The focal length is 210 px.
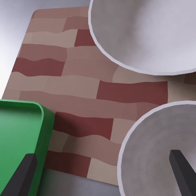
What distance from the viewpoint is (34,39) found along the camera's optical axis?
0.28 m

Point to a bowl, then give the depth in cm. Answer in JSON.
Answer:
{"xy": [185, 133], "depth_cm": 17.7}

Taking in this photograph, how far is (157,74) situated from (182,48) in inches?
2.18

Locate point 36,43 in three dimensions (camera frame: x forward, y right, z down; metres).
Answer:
(0.280, -0.081, -0.072)

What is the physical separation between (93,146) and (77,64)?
0.10 meters

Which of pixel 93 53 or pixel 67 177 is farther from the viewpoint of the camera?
pixel 93 53

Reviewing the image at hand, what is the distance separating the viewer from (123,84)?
219mm

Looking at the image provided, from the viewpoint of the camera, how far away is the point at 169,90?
0.20 meters

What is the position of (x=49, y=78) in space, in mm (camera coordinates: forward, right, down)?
(253, -57, -23)

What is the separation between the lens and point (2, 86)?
0.906 feet

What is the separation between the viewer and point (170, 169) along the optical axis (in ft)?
0.57

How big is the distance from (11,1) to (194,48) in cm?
28.5

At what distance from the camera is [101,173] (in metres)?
0.20

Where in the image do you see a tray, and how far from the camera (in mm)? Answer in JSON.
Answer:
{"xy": [8, 141], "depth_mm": 236}

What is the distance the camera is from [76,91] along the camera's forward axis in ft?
0.77

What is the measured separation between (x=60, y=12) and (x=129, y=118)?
0.588 ft

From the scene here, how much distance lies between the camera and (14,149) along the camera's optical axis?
23.0 centimetres

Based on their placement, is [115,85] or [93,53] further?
[93,53]
